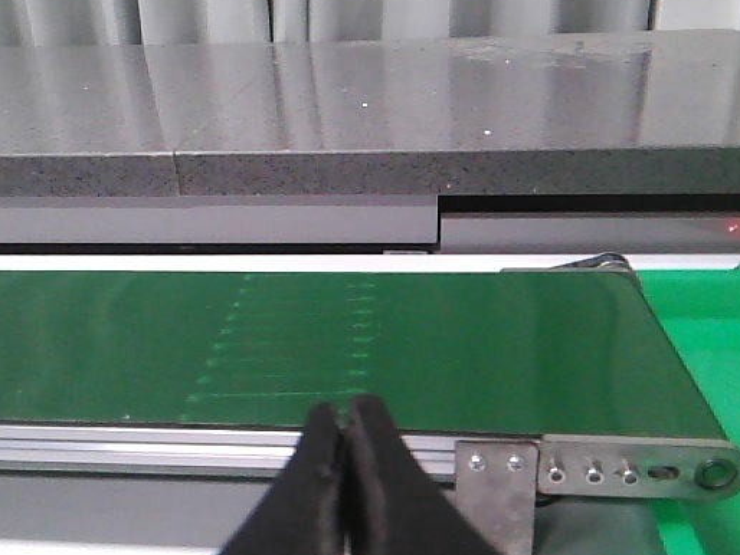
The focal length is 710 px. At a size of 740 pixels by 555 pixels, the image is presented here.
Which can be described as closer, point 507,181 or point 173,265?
point 507,181

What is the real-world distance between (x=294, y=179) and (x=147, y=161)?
12.6cm

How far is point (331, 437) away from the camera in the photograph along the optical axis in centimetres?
9.8

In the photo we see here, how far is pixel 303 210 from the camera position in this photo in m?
0.615

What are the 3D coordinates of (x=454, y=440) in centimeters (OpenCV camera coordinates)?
(3.5, 6.9, 30.3)

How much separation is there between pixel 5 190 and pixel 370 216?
0.321 meters

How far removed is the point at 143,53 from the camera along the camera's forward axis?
42.00 inches

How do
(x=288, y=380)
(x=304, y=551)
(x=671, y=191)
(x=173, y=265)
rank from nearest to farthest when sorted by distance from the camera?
(x=304, y=551)
(x=288, y=380)
(x=671, y=191)
(x=173, y=265)

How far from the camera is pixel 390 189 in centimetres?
59.2

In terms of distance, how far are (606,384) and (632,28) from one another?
96.1 cm

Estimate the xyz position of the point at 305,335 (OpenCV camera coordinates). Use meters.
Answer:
(-0.034, 0.031, 0.374)

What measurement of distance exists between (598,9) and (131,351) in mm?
1026

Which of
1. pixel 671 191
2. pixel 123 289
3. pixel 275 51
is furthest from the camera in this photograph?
pixel 275 51

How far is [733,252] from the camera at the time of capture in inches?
24.14

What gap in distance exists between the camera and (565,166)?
0.573 meters

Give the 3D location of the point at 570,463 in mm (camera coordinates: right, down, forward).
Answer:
(82, 76, 297)

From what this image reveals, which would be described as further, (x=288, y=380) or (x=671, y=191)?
(x=671, y=191)

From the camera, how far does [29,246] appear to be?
650 millimetres

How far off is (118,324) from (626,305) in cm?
27.8

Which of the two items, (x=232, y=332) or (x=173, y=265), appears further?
(x=173, y=265)

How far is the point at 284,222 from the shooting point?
2.040 feet

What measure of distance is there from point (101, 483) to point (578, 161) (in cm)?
41.6

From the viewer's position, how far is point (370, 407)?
0.107 meters
